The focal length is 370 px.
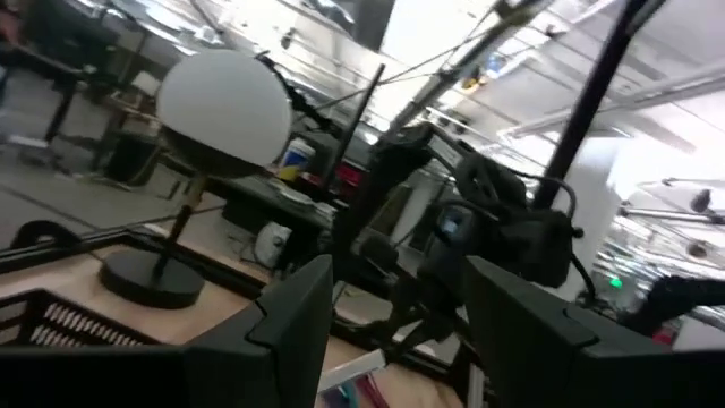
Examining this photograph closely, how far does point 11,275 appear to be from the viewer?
56.7 centimetres

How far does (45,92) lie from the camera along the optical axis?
366.9cm

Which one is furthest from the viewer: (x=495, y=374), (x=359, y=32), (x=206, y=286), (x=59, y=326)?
(x=359, y=32)

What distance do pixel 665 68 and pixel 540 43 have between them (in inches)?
40.06

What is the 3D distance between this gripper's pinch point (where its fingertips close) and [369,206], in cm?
58.1

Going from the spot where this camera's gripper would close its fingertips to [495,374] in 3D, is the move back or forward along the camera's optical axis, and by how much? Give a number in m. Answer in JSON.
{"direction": "back", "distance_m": 0.025}

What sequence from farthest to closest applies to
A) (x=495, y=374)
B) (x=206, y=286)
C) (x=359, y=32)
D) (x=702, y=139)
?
(x=359, y=32) > (x=702, y=139) > (x=206, y=286) > (x=495, y=374)

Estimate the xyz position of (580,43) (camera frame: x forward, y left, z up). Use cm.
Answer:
(326.5, -193.2, 147.9)

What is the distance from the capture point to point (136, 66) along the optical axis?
158.11 inches

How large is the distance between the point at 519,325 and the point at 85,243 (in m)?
0.893

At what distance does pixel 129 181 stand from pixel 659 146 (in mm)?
5570

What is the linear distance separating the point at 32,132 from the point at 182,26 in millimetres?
1977

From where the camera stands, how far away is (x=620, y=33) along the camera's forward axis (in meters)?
0.772

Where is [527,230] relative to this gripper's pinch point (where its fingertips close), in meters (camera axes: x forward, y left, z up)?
(0.246, -0.147, -0.003)

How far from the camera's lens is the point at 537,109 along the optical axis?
14.138ft

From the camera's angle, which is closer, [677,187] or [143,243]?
[143,243]

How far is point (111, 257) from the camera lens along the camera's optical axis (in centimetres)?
70.9

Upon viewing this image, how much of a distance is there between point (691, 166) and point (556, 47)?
6.201 feet

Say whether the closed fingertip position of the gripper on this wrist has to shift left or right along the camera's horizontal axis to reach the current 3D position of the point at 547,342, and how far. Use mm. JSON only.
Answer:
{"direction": "right", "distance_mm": 22}

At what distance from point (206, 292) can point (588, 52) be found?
12.469ft

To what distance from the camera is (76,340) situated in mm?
440

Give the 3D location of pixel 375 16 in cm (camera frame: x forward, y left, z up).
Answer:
(392.1, -10.5, 205.9)

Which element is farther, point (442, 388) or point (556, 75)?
point (556, 75)

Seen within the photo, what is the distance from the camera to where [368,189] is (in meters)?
0.678

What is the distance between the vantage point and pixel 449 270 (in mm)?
380

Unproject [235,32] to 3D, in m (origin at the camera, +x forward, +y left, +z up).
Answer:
(4.599, 1.650, 2.220)
